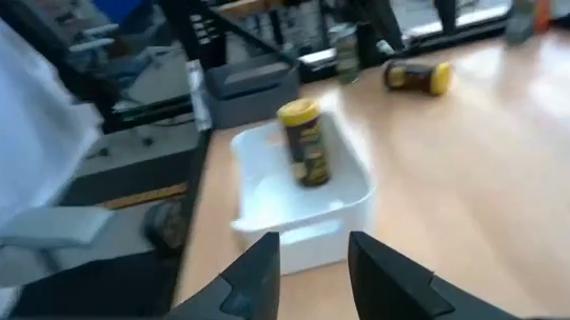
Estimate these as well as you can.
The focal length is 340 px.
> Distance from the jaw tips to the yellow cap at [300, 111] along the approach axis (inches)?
about 12.2 inches
